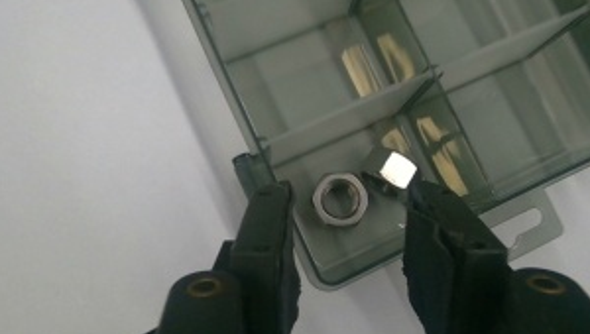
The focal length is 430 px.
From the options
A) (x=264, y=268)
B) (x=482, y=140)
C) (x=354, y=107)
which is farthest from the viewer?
(x=482, y=140)

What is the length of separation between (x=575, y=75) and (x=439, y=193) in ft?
0.478

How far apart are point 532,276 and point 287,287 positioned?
41mm

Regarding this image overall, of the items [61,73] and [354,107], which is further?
[61,73]

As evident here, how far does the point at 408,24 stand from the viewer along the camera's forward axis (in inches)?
5.95

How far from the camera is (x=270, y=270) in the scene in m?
0.071

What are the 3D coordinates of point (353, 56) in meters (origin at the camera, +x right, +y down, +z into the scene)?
(0.025, -0.048, 0.187)

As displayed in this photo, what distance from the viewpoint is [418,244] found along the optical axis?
8.5 cm

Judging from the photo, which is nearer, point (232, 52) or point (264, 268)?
point (264, 268)

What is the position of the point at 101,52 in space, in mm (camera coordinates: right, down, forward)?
(-80, -47, 182)

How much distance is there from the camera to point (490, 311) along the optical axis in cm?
6.8

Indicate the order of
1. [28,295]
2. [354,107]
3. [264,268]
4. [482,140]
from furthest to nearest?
[482,140] → [28,295] → [354,107] → [264,268]

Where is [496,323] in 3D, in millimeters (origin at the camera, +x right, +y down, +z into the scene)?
(33, 26, 68)

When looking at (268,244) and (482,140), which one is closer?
(268,244)

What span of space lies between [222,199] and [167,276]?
0.037 meters

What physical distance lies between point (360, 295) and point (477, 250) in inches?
4.32

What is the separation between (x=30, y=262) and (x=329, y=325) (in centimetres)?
11.8

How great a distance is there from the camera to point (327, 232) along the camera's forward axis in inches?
6.83

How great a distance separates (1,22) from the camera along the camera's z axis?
0.596 ft

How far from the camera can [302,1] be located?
0.164 m

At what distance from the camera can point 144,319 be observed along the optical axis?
16.5 cm

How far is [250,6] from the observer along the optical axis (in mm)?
152

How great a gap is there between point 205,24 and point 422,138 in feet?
0.309
